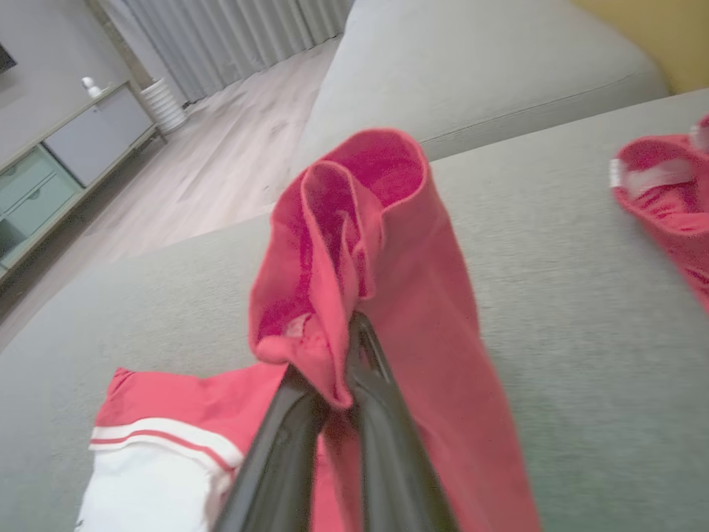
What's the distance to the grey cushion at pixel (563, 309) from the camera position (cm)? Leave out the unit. 21.2
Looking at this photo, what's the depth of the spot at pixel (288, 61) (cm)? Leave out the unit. 333.2
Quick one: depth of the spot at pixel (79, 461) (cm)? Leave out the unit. 26.2
